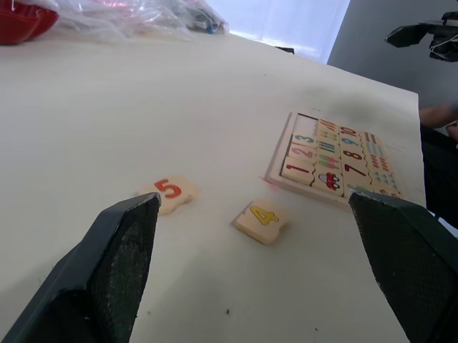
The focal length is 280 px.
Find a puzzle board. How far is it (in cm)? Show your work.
Position in the image: (323, 160)
Endpoints: (278, 146), (399, 181)
Apparent span = sqrt((399 - 278)^2 + (181 - 146)^2) = 126 px
Actual span ≈ 12.9 cm
Depth = focal length * actual span / apparent span = 280 * 12.9 / 126 = 28.7 cm
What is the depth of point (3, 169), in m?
0.176
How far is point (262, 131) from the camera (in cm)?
31.3
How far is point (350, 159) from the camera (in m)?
0.297
